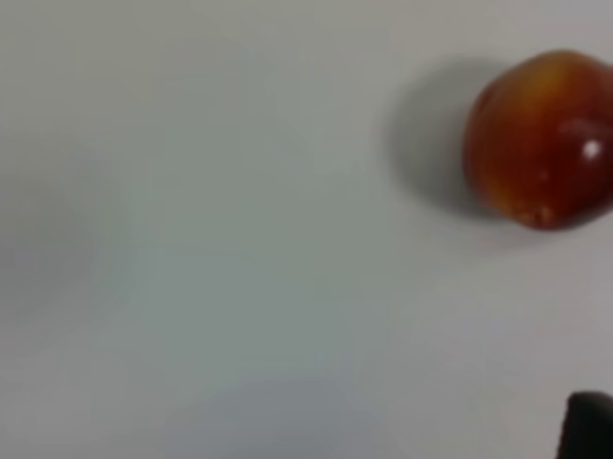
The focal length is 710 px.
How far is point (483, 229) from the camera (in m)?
0.356
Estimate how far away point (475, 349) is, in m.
0.359
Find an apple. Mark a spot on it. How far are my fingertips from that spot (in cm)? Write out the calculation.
Where the fingertips would meet: at (265, 433), depth ≈ 12.4 cm
Apple: at (538, 133), depth ≈ 28.4 cm
Ahead = object depth - fingertip depth = 28.4 - 12.4 = 16.0 cm
Right of the fingertips ≈ 11.3 cm
Down from the fingertips ≈ -8.1 cm
Distance = sqrt(ahead^2 + right^2 + down^2) = sqrt(16.0^2 + 11.3^2 + (-8.1)^2) = 21.2 cm
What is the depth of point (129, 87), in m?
0.383
